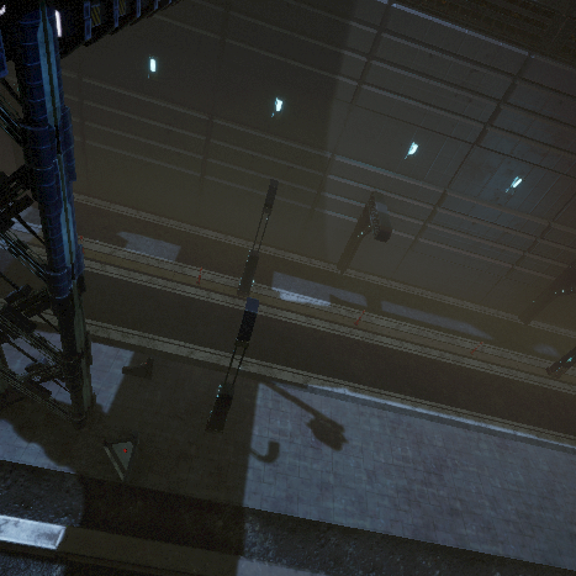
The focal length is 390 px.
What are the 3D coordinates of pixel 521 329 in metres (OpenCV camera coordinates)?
(14.07, 2.68, 24.49)

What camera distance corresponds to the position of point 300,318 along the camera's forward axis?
63.7 ft

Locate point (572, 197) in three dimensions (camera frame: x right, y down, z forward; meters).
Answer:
(14.08, -4.33, 20.81)

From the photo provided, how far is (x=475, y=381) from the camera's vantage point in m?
19.7

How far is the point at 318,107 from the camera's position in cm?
1872

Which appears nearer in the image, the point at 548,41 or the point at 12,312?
the point at 12,312

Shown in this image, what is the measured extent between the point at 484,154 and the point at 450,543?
1674 centimetres

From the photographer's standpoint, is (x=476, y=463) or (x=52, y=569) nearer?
(x=52, y=569)

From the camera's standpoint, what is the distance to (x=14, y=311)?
9085mm

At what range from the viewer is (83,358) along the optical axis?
35.4 ft

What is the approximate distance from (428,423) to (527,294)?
12.7 m

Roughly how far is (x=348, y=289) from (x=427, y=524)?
12311 mm

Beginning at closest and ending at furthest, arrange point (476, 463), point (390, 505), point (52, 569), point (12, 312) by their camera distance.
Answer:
point (12, 312)
point (52, 569)
point (390, 505)
point (476, 463)

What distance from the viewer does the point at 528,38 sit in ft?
56.9

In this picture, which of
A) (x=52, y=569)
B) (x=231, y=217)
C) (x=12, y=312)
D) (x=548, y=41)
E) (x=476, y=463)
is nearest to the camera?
(x=12, y=312)

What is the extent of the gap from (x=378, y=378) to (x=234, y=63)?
15.0 meters

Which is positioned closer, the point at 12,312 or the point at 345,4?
the point at 12,312

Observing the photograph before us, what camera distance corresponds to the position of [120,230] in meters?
20.5

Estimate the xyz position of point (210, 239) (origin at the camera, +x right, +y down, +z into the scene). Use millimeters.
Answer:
(-4372, -2569, 22105)

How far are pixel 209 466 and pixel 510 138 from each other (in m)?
18.9

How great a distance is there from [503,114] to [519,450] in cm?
1468

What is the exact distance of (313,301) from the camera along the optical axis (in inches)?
815

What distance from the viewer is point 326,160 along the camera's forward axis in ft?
65.5
